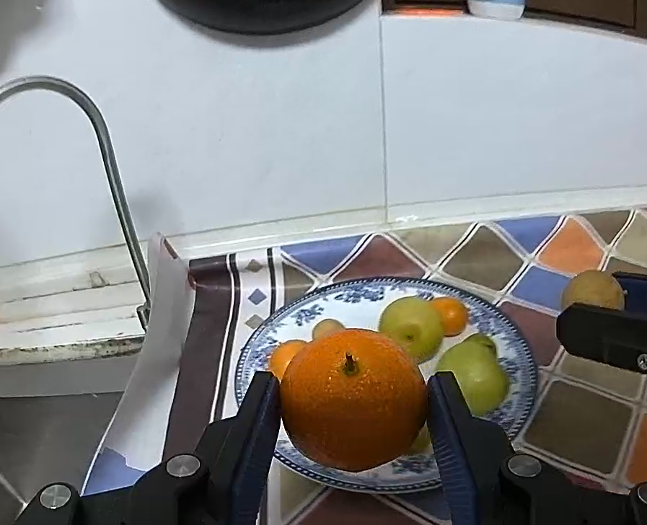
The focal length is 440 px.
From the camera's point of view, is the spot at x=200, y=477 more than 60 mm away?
yes
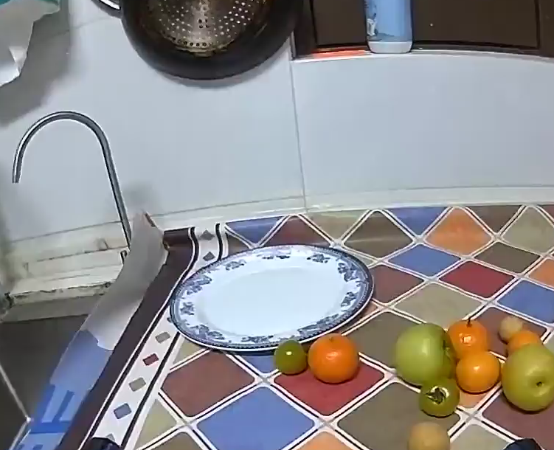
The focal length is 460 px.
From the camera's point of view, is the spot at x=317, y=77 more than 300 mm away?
yes
